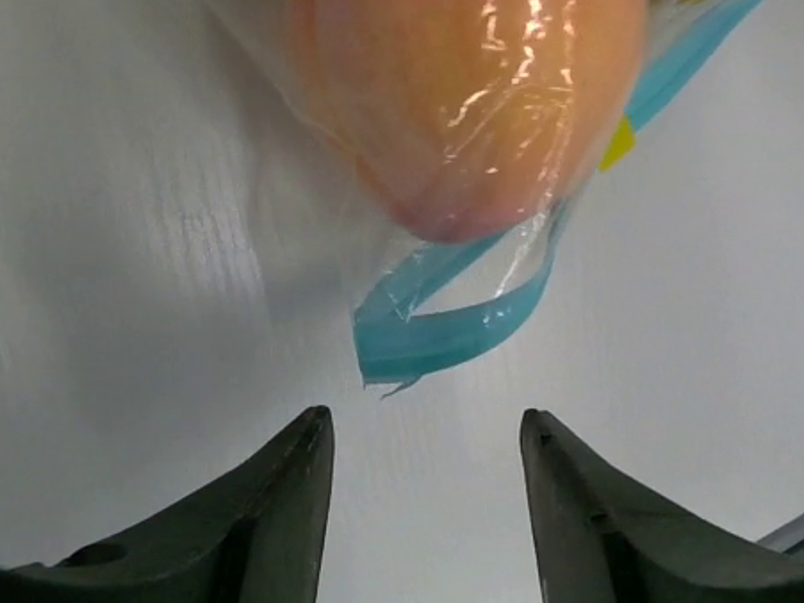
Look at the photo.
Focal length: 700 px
Input: am I lined up on the light-blue zipper to within 2 centimeters
Answer yes or no.
Output: Yes
Input: Ignoring left-right and up-down, how far ahead of the fingers along the approach axis is the light-blue zipper?
Output: About 1.9 centimeters
